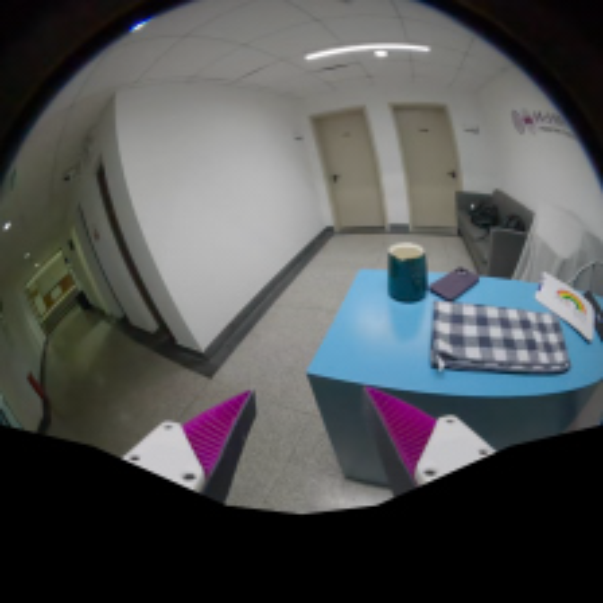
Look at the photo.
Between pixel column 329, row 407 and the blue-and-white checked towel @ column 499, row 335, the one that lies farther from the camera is pixel column 329, row 407.
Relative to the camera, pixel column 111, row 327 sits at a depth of 2.92 m.
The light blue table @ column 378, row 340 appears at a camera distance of 0.46 m.
